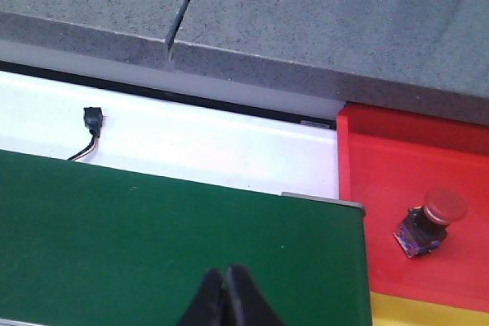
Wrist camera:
Query: Does dragging the red button near (445, 206) rightward take it away from the middle of the image?
Result: Yes
Query: If a printed copy of the photo were rotated by 180 degrees once, where would the red button near (445, 206) be, left or right?
Result: Left
